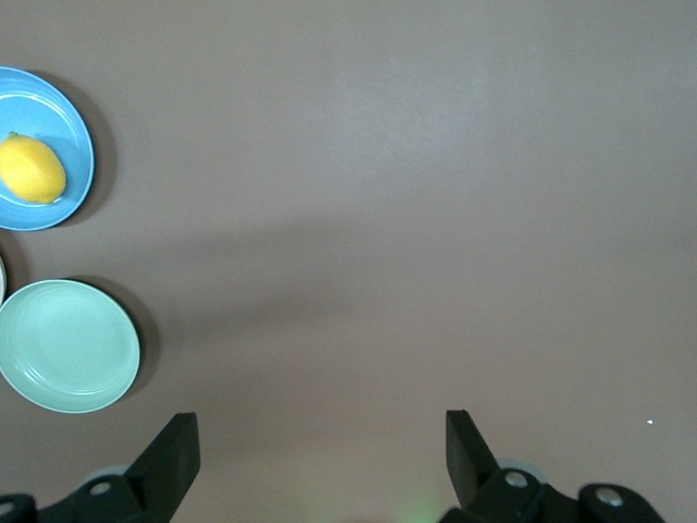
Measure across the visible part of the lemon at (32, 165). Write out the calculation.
Real size ≈ 6.6 cm
Opposite edges: (9, 189), (50, 148)
Size in pixels = √((50 - 9)² + (189 - 148)²) = 58 px
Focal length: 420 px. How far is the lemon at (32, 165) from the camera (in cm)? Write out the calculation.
Distance from the camera = focal length × real size / size in pixels = 420 × 6.6 / 58 = 47.8 cm
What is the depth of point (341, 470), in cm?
66.3
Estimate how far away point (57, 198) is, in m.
0.544
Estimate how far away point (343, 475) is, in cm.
66.5
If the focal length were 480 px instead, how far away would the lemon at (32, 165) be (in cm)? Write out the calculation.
Distance from the camera = focal length × real size / size in pixels = 480 × 6.6 / 58 = 54.6 cm
